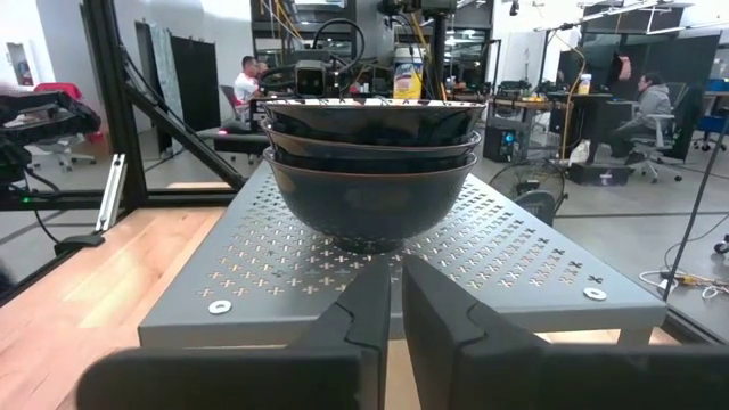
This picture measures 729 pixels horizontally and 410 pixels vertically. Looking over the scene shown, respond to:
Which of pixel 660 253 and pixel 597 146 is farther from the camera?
pixel 597 146

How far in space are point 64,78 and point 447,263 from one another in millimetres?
6092

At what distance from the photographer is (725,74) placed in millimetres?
4486

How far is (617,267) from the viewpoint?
232.6cm

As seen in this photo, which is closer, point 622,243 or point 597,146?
point 622,243

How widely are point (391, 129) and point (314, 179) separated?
4.1 cm

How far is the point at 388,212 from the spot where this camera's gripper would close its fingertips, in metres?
0.061

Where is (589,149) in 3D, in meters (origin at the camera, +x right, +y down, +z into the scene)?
(2.670, -0.678, 4.276)

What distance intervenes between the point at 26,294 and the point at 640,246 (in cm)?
325.1

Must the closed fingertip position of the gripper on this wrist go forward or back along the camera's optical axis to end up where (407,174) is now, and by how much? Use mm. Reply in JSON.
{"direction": "forward", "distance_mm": 48}

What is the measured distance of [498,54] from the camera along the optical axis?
209.45 inches

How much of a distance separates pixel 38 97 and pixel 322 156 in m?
0.911

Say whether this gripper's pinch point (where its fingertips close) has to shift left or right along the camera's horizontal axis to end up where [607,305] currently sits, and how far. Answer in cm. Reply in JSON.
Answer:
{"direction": "right", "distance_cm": 10.1}

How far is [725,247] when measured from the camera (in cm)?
249.3

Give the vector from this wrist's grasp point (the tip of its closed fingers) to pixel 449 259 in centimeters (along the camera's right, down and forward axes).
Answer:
(4.0, 1.1, 10.1)

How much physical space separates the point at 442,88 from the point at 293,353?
1.507m

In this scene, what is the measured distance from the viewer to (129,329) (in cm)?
37.9

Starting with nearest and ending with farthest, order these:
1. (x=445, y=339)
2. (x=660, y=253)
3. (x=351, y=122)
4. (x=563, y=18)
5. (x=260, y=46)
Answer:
(x=445, y=339) < (x=351, y=122) < (x=660, y=253) < (x=563, y=18) < (x=260, y=46)

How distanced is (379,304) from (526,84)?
585.5 cm

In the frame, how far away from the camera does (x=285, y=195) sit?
0.189 m

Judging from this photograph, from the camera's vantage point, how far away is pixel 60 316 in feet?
1.301

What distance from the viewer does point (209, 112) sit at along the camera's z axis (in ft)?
19.837

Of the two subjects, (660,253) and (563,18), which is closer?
(660,253)

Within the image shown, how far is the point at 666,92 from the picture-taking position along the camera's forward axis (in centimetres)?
421.4

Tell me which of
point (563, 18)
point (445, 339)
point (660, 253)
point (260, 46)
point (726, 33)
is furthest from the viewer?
point (260, 46)

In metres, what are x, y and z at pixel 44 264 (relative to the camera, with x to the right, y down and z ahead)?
(-0.435, 0.078, 0.503)

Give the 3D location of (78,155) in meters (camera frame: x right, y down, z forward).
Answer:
(-3.308, -0.613, 4.276)
